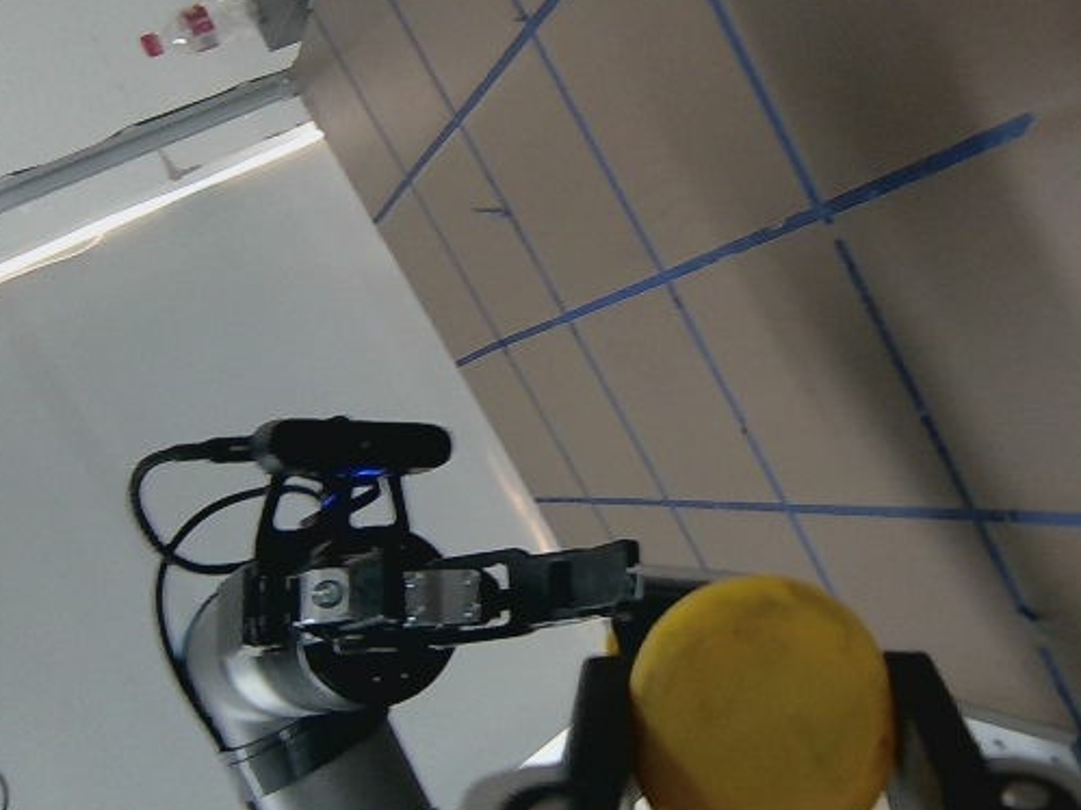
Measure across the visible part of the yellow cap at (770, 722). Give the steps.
True size ≈ 3.6 cm
Opposite edges: (637, 733), (894, 712)
Size in the image = √((894 - 637)² + (733 - 712)²) = 258 px
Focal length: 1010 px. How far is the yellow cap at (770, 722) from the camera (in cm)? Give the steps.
Depth = focal length · true size / size in the image = 1010 · 3.6 / 258 = 14.1 cm
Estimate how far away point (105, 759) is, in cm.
220.8
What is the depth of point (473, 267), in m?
1.236
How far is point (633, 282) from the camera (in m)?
0.929
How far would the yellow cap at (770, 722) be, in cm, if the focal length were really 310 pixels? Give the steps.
Depth = focal length · true size / size in the image = 310 · 3.6 / 258 = 4.3 cm
